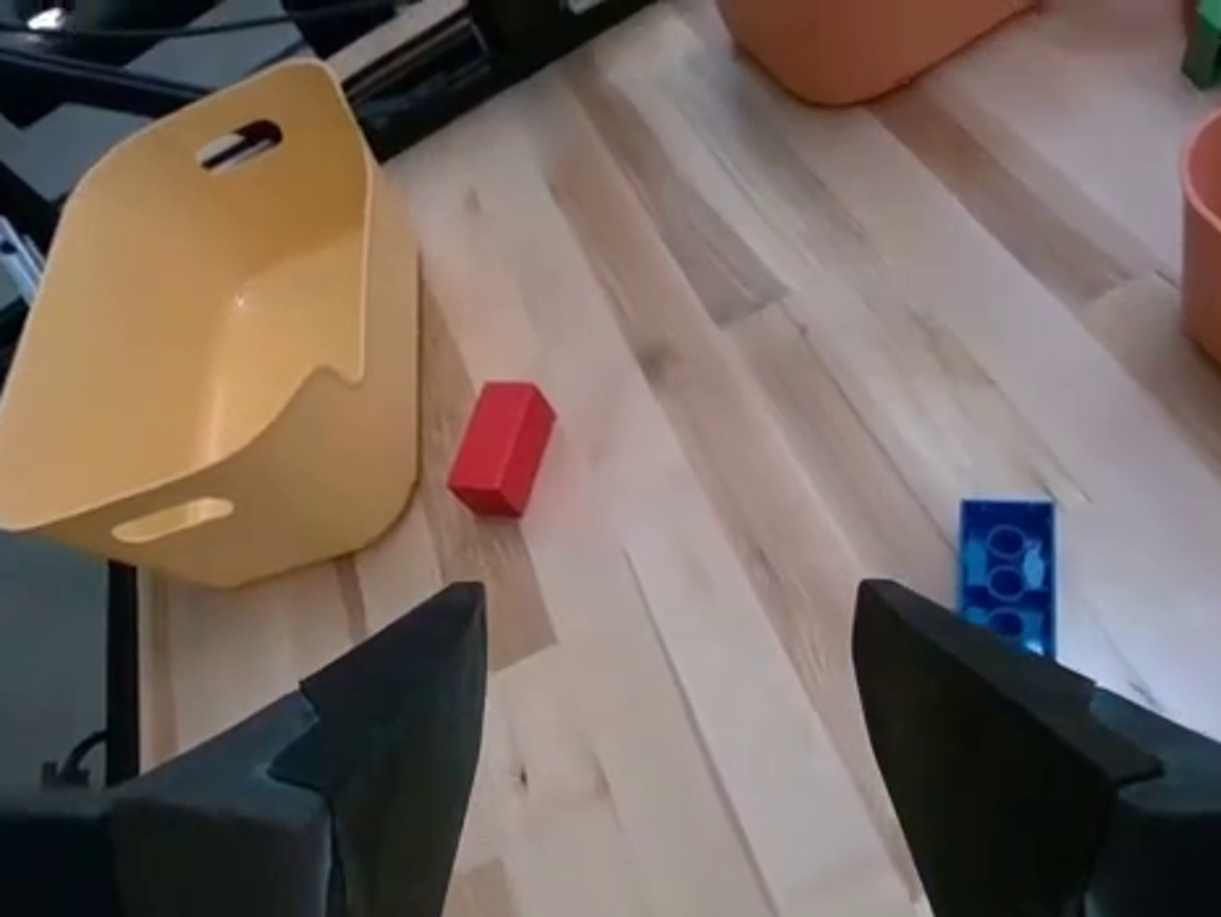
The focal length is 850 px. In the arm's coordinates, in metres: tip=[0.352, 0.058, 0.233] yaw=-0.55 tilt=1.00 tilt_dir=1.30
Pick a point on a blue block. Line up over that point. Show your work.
Blue block: pixel (1007, 527)
Where the gripper would land: (886, 877)
Offset right in the image ≈ 0.066 m
Offset up in the image ≈ 0.110 m
Image right, in the arm's axes = (cos(yaw), sin(yaw)) = (cos(-0.55), sin(-0.55)) = (0.853, -0.523)
Image up, in the arm's axes = (-sin(yaw), cos(yaw)) = (0.523, 0.853)
Move = offset right · image right + offset up · image up = 0.066 · (0.853, -0.523) + 0.110 · (0.523, 0.853) = (0.114, 0.059) m
New position = tip + move = (0.352, 0.058) + (0.114, 0.059) = (0.466, 0.117) m
Length of the move = √(0.114² + 0.059²) = 0.128 m
Lined up before moving (within 0.02 m)? 0.128 ≥ 0.02, so no
